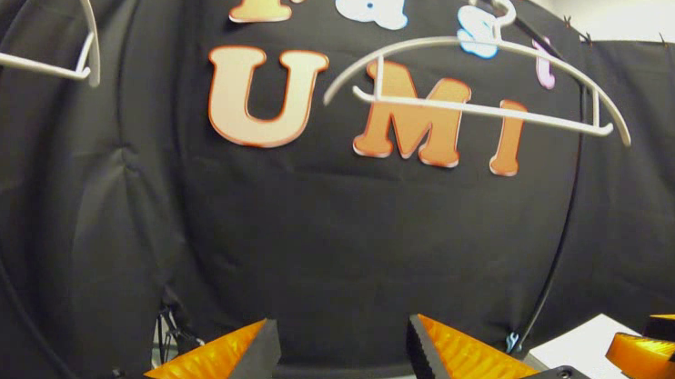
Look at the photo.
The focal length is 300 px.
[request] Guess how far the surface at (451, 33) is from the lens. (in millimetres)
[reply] approximately 713 millimetres
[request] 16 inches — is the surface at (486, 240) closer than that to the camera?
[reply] no
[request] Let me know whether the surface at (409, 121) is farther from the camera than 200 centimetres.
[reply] no
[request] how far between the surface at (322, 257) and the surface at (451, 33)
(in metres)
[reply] approximately 0.853 metres
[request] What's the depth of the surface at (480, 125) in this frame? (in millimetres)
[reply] approximately 752 millimetres
